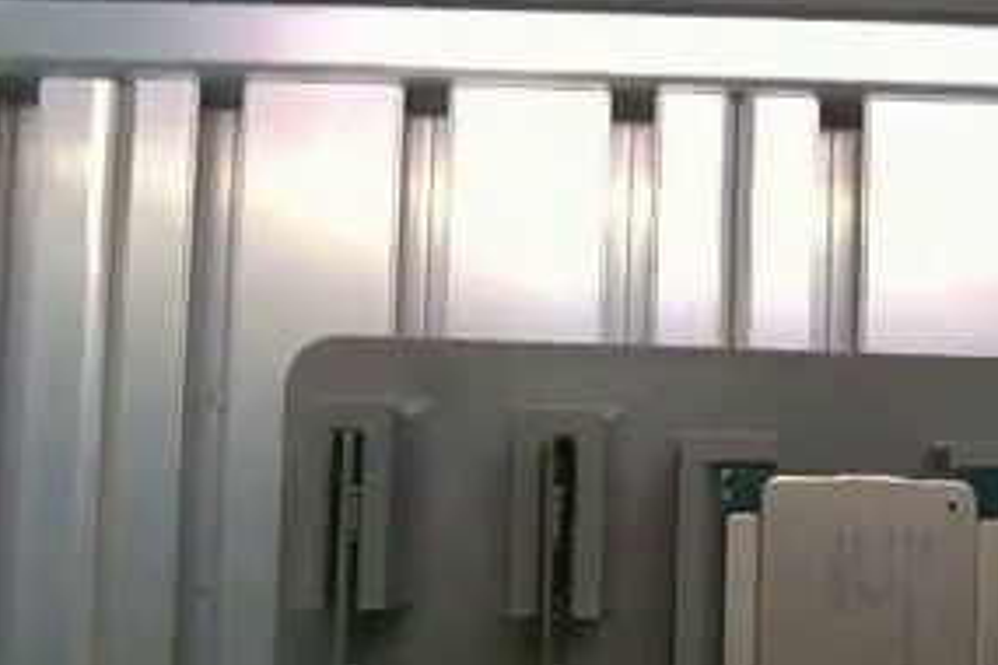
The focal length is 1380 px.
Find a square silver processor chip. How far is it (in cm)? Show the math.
Pixel: (863, 554)
Edges: (758, 602), (975, 602)
Size in the image = 975 - 758 = 217 px
True size: about 3.7 cm
Depth = focal length * true size / size in the image = 1380 * 3.7 / 217 = 23.5 cm
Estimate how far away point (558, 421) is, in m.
0.23
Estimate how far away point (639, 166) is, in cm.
26.9
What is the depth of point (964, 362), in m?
0.26
